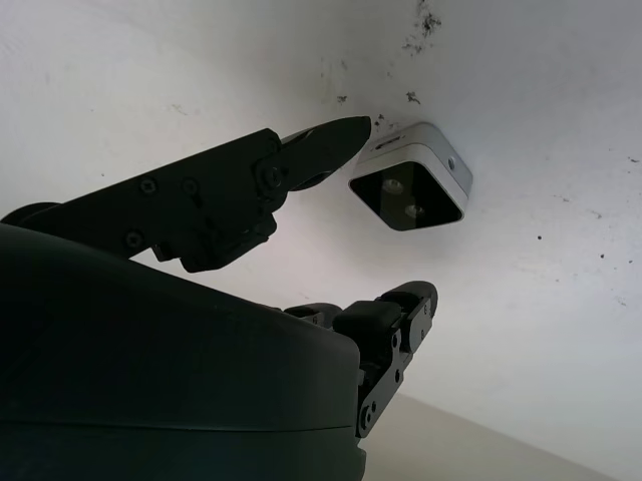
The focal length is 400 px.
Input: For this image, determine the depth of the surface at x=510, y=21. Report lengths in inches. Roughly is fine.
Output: around 5 inches
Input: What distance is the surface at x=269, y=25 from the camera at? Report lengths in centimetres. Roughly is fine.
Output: around 16 centimetres
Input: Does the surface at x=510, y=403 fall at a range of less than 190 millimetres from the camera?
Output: no
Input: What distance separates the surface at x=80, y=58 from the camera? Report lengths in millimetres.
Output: around 222 millimetres
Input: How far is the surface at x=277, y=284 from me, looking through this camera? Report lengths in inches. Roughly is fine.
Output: around 16 inches
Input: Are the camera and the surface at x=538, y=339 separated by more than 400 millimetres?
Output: no
